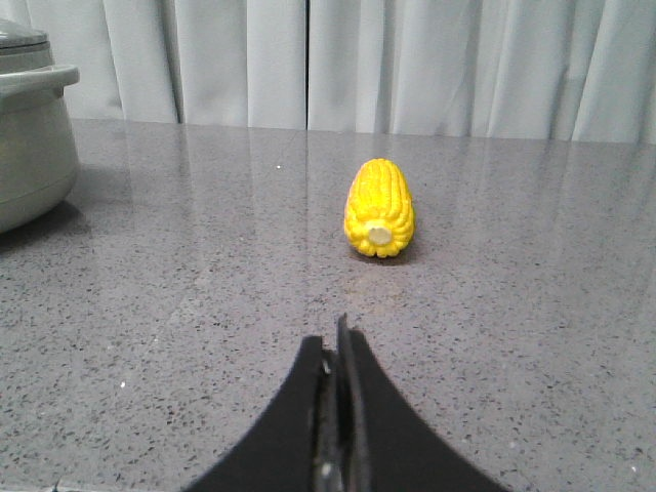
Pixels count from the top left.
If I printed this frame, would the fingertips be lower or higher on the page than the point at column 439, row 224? The fingertips are lower in the frame.
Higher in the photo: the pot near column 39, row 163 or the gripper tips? The pot near column 39, row 163 is higher in the photo.
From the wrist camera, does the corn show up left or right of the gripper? Should be right.
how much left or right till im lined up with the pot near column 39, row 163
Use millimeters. 218 mm to the left to line up with the pot.
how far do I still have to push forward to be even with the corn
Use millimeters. Around 237 mm forward.
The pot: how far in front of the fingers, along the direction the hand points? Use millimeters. Approximately 274 mm.
